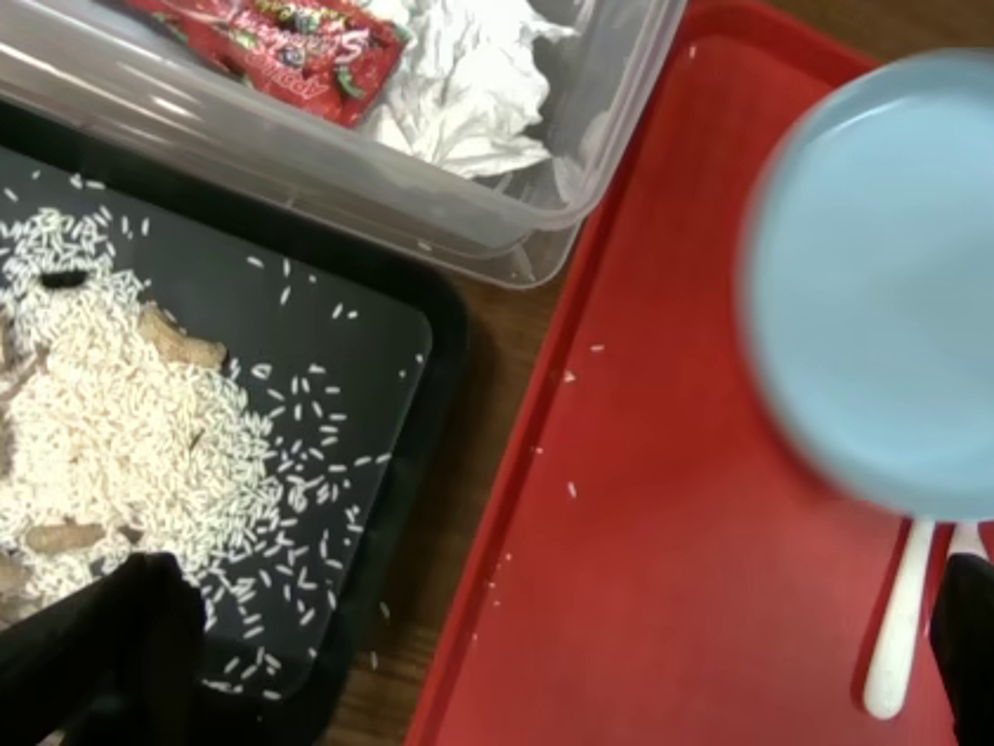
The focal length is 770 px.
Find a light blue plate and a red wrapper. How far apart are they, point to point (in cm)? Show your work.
Light blue plate: pixel (969, 260), depth ≈ 33.9 cm
Red wrapper: pixel (265, 24), depth ≈ 30.0 cm
Gap in the image plane ≈ 31.1 cm
Depth gap = 33.9 − 30.0 = 3.9 cm
Straight-line distance = √(gap in the image plane² + depth gap²) = √(31.1² + 3.9²) = 31.3 cm
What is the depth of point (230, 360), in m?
0.301
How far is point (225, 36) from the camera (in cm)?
29.6
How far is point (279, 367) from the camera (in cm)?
30.6
